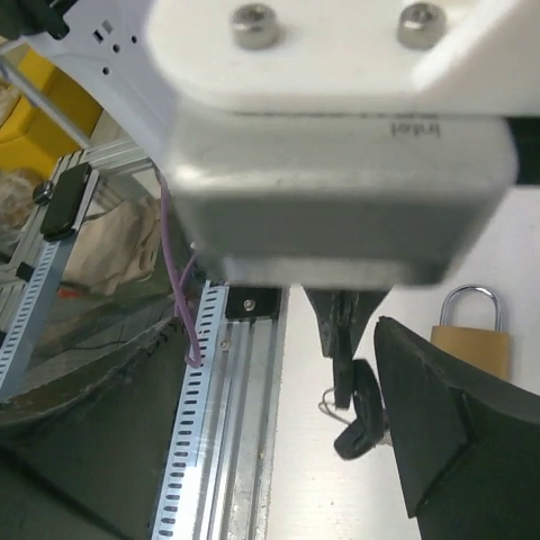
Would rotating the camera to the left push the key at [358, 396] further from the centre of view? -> Yes.
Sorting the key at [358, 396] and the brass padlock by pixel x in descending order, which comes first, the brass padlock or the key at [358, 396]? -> The brass padlock.
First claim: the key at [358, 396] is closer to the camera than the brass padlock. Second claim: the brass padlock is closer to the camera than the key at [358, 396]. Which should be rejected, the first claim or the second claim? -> The second claim.
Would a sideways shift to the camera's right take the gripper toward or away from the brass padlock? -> Toward.
